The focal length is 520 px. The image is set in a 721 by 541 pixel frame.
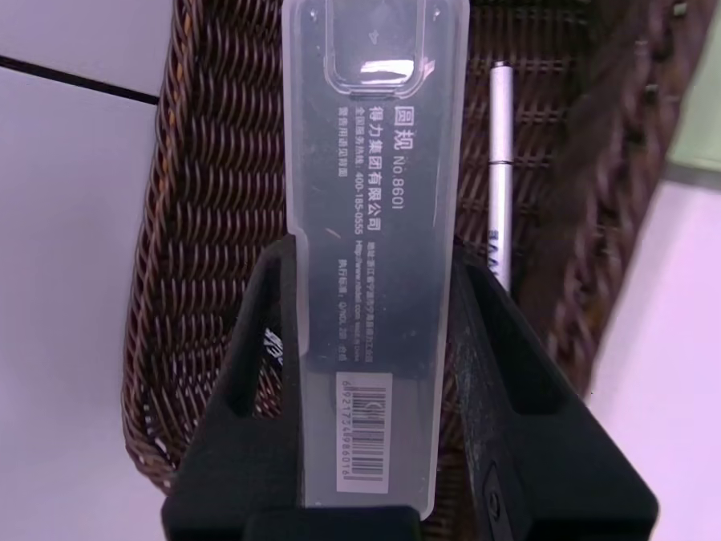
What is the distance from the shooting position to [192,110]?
9.28 inches

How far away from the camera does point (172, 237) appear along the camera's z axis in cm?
24.7

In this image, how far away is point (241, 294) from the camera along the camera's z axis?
0.292 m

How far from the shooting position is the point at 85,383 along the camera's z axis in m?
0.250

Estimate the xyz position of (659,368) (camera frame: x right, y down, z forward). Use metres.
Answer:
(0.131, 0.043, 0.232)

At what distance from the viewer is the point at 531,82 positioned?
0.247 m

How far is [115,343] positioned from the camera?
0.843 ft

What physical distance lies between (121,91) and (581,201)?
0.189 meters

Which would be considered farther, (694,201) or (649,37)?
(694,201)

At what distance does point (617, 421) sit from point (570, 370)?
10.9cm

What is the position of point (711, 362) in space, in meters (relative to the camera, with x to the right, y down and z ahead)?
(0.147, 0.039, 0.222)

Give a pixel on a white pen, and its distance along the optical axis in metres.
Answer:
[501,143], 0.249 metres

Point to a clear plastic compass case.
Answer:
[375,223]

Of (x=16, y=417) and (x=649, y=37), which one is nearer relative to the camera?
(x=649, y=37)

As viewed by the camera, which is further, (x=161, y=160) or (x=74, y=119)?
(x=161, y=160)

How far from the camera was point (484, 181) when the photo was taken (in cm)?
26.0

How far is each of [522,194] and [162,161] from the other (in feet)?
0.561

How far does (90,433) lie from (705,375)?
29.2 centimetres

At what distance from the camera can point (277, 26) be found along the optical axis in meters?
0.261
